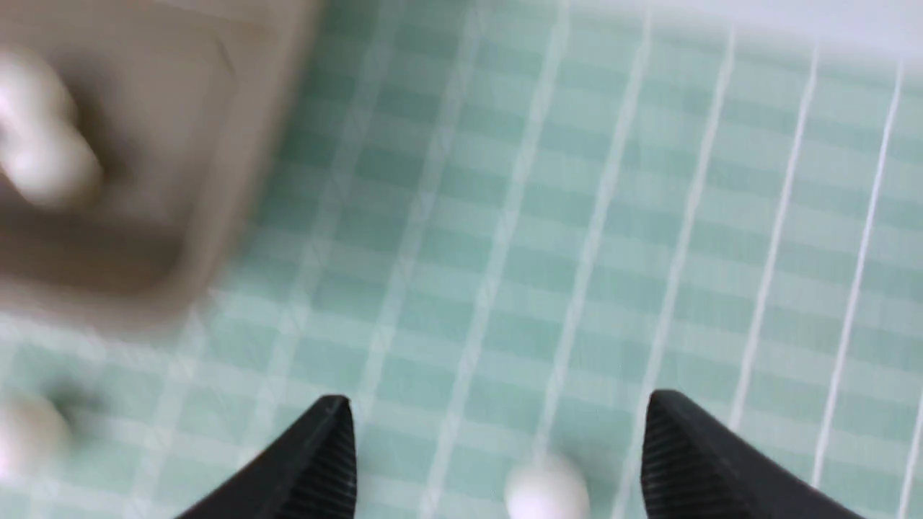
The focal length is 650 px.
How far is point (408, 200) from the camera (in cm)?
36.5
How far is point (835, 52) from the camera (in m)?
0.368
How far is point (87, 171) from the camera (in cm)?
35.1
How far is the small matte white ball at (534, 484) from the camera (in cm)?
34.1
